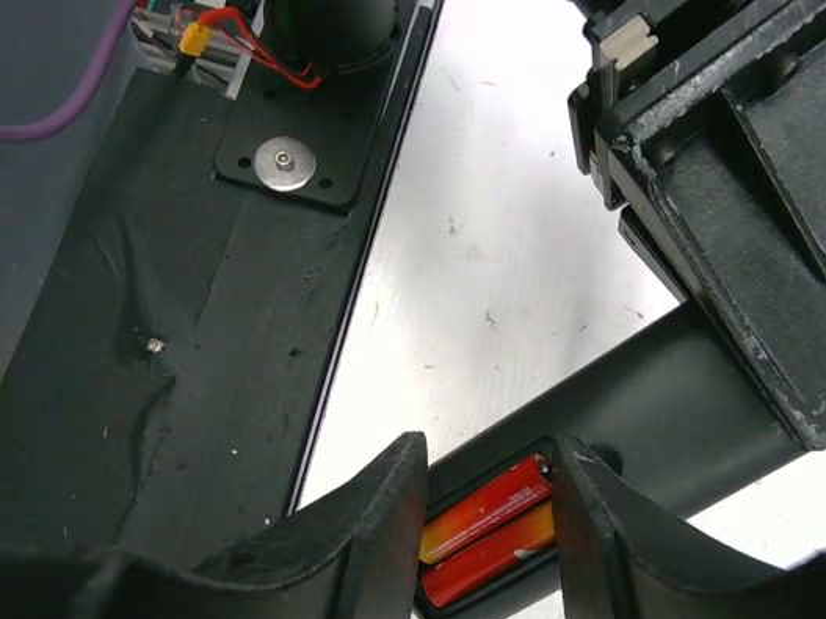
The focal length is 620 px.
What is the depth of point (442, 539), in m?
0.151
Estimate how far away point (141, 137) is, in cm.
30.2
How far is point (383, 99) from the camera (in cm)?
32.2
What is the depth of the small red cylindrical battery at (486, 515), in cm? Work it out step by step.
True size ≈ 1.0 cm
Edges: (473, 493), (495, 529)
Size in pixels = √((495 − 473)² + (529 − 493)²) = 42 px
Depth = focal length × true size ÷ size in pixels = 620 × 1.0 ÷ 42 = 14.8 cm
